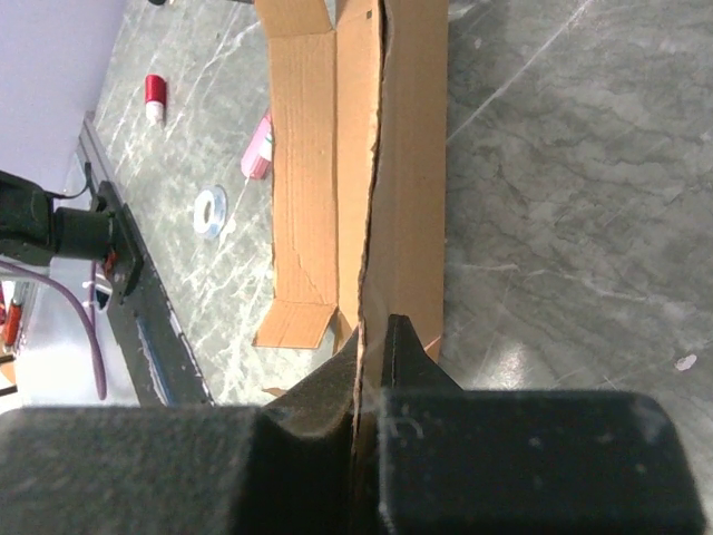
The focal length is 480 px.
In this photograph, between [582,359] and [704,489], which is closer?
[704,489]

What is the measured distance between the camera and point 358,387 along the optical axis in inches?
3.42

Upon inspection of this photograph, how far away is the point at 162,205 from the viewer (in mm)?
565

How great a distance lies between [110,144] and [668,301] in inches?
29.64

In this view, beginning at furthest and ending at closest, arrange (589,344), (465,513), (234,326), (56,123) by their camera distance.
1. (56,123)
2. (234,326)
3. (589,344)
4. (465,513)

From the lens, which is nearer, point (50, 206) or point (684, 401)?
point (684, 401)

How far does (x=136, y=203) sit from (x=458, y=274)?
0.50m

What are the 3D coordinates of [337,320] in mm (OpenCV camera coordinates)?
(-11, 33, 307)

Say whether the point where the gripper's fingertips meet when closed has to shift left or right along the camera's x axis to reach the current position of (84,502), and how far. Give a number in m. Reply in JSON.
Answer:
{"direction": "left", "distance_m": 0.027}

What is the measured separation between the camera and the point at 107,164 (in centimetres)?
72.9

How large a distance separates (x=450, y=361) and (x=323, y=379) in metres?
0.17

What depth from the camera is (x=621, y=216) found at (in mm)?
192

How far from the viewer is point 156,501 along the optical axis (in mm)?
31

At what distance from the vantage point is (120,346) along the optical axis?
61.2 centimetres

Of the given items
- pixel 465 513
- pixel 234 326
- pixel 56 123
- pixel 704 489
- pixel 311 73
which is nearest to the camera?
pixel 465 513

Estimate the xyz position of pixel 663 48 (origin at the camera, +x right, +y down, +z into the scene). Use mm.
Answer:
(126, -90, 184)

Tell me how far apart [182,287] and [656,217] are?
440 mm

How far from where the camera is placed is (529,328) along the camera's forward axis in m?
0.22

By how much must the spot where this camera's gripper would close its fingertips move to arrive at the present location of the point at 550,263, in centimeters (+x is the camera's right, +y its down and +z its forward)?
(7.9, -2.0, 6.5)

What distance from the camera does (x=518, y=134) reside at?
0.23 meters

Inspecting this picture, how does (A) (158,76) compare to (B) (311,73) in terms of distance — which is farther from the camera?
(A) (158,76)

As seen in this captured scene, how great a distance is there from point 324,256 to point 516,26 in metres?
0.17

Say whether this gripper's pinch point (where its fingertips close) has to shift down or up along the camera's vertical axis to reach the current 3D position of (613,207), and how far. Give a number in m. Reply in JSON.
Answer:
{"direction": "up", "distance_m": 0.043}

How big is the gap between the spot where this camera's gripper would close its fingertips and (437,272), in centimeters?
10.3

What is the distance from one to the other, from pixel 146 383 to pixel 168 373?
0.171 feet

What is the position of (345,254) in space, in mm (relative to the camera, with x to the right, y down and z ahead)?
(-6, -8, 297)

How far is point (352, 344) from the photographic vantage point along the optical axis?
112mm
